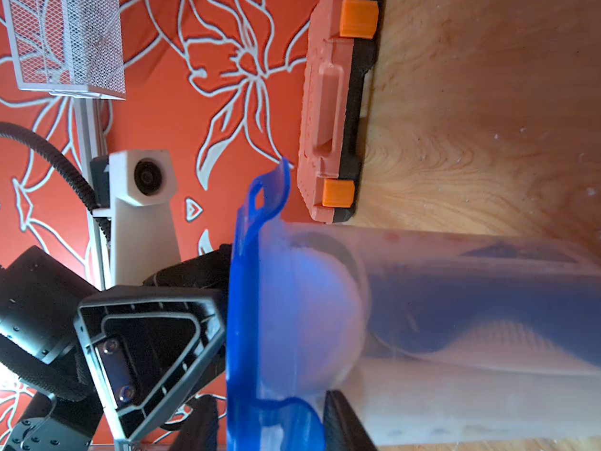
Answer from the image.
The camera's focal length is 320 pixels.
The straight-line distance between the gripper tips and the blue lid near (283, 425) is 0.006 meters.
